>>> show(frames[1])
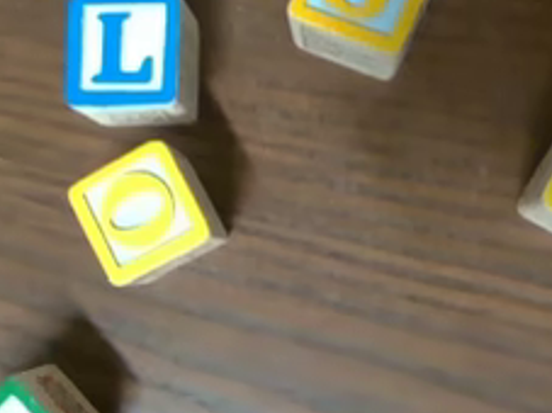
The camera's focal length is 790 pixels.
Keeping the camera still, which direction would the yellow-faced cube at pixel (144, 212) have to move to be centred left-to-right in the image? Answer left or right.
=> right
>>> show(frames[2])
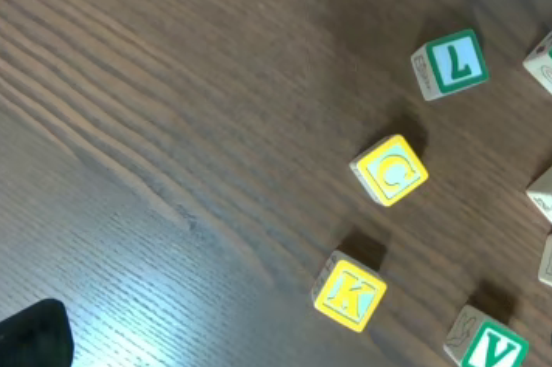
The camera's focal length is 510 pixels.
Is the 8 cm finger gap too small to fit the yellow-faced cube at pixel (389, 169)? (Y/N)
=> N
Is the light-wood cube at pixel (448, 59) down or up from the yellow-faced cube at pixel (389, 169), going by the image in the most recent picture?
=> up
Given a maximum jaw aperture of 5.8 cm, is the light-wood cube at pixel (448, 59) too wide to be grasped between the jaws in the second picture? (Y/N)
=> N
